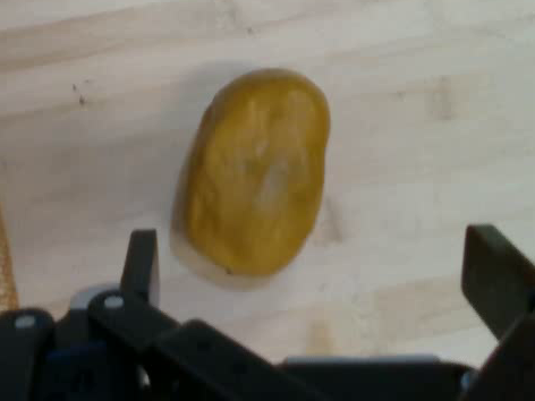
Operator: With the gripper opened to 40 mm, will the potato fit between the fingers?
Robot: No
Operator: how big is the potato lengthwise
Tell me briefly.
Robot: 92 mm.
